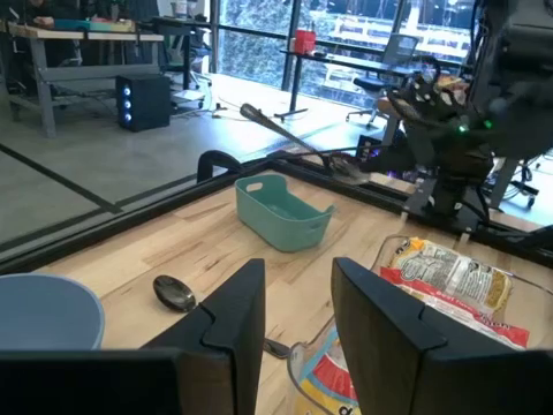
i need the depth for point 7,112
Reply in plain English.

Relative to the camera, point 7,112 sits at a depth of 3.726 meters.

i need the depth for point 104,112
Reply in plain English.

Relative to the camera, point 104,112 sits at a depth of 4.166 meters.

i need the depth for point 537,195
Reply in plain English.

Relative to the camera, point 537,195 sits at a depth of 3.108 meters.

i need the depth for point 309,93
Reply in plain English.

Relative to the camera, point 309,93 sits at a depth of 5.046 meters.

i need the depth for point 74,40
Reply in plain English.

Relative to the camera, point 74,40 sits at a depth of 3.369 meters.

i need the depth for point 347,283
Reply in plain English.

Relative to the camera, point 347,283 sits at a depth of 0.090 meters.

